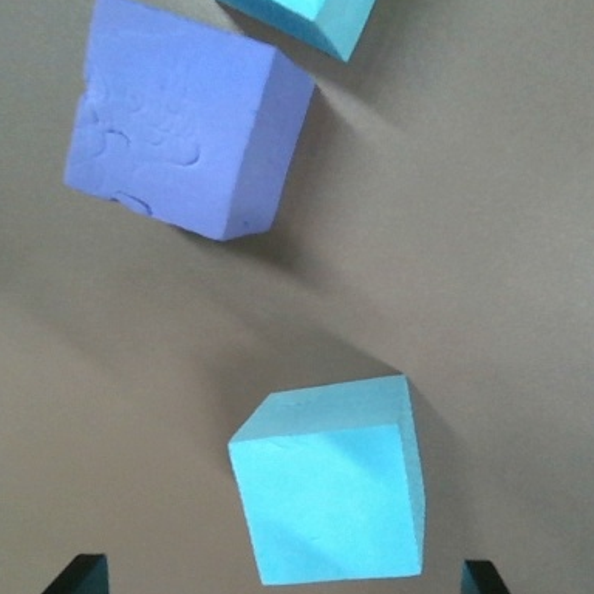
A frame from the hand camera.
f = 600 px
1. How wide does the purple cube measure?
~0.073 meters
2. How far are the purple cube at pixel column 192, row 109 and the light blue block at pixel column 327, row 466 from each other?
~0.123 meters
